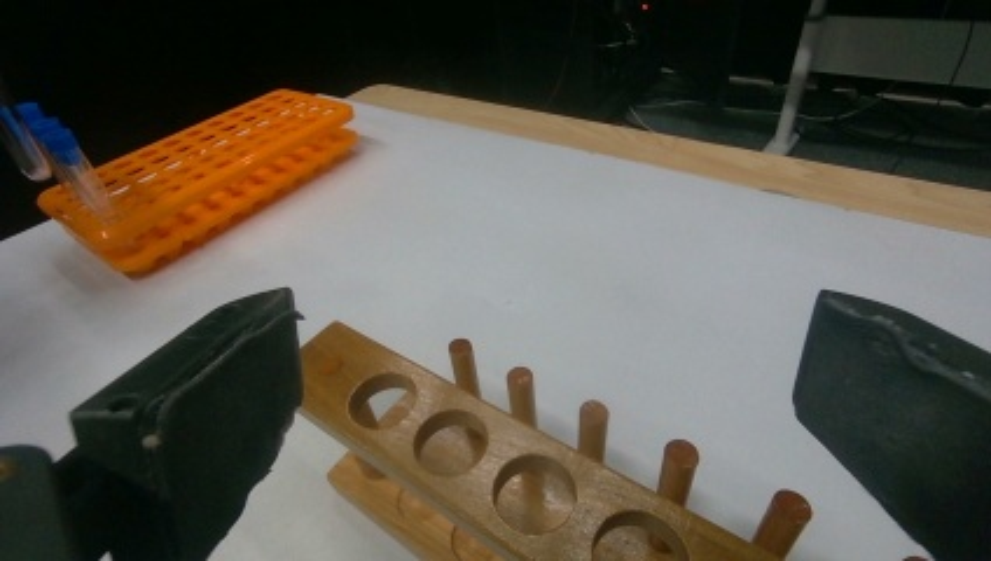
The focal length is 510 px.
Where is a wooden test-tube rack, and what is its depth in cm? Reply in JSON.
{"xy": [475, 487], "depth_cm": 14.2}
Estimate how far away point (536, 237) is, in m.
0.369
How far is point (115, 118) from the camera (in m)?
0.948
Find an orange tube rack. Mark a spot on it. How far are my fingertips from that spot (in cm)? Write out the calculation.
Where the fingertips would meet: at (535, 309), depth ≈ 11.2 cm
Orange tube rack: at (188, 185), depth ≈ 39.3 cm
Forward = object depth - fingertip depth = 39.3 - 11.2 = 28.1 cm
Right of the fingertips ≈ -24.8 cm
Down from the fingertips ≈ -8.0 cm
Total distance = sqrt(forward^2 + right^2 + down^2) = sqrt(28.1^2 + (-24.8)^2 + (-8.0)^2) = 38.3 cm
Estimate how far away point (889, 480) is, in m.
0.071
